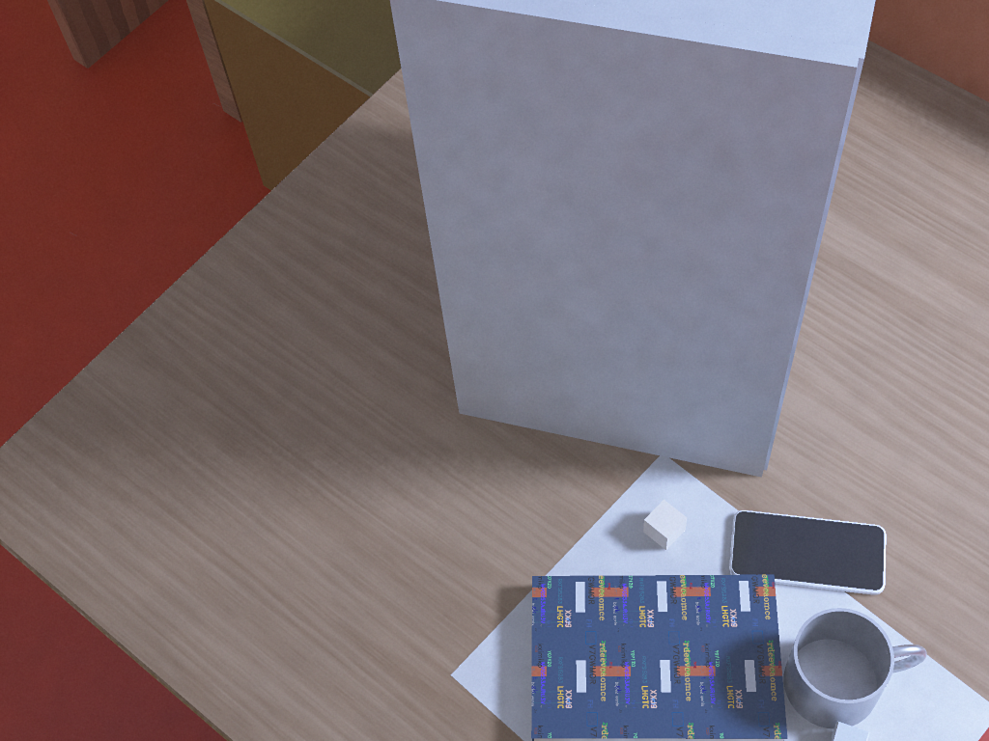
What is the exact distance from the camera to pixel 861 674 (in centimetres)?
135.3

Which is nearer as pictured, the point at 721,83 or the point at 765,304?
the point at 721,83

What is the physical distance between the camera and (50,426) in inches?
60.53

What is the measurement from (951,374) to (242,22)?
1.228m

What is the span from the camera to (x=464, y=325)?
135.6 centimetres

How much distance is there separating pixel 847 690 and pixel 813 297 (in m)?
0.429

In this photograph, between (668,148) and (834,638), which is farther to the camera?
(834,638)

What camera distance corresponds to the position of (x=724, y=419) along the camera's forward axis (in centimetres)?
137.9

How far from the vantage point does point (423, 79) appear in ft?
3.483

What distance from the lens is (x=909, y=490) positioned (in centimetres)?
144.6

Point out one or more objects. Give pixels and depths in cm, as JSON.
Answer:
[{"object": "book", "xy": [656, 659], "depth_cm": 135.0}, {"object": "phone", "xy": [809, 551], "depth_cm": 141.1}]

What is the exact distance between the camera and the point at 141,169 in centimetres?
270.2

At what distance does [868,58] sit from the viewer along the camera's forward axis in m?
1.719

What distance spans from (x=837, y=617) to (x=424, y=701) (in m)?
0.387

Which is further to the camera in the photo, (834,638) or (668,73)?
(834,638)

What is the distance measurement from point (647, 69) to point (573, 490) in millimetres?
576

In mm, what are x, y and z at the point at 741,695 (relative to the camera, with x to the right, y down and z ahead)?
(223, 294, 1329)

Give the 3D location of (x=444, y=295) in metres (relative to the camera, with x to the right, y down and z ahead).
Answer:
(-0.045, -0.067, 1.319)
